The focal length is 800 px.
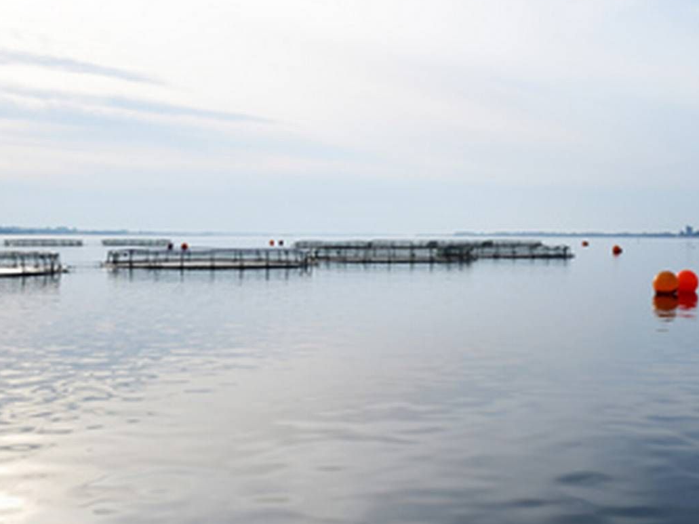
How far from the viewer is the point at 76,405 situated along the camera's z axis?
17751mm

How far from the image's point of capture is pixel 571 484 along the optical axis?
12255mm

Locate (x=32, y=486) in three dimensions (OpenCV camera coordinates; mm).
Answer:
(-4831, 3425, 12002)

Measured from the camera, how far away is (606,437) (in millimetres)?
15139

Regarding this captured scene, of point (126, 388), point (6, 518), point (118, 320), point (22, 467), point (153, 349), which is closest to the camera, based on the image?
point (6, 518)

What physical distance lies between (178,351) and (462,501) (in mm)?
16517

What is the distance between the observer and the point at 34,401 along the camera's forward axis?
18.1m

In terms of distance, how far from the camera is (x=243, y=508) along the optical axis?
1106cm

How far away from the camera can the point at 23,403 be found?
705 inches

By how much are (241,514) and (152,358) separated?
14662mm

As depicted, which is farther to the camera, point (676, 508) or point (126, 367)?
point (126, 367)

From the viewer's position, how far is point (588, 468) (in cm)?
1312

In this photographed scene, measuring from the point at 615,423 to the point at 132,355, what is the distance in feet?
50.5

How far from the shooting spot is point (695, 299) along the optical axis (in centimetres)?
5206

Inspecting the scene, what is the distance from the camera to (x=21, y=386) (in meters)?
20.0

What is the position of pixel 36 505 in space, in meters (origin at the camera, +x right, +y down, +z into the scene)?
(-4.45, 3.46, 11.18)

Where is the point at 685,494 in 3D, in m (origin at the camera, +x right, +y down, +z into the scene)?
(4.95, 3.44, 11.82)

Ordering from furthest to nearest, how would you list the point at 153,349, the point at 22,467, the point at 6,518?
1. the point at 153,349
2. the point at 22,467
3. the point at 6,518

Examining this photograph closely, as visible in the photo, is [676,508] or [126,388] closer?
[676,508]

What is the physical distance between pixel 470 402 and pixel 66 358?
1331cm

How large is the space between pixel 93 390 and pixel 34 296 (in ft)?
106

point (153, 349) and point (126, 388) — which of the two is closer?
point (126, 388)

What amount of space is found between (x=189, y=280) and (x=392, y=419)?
50398mm
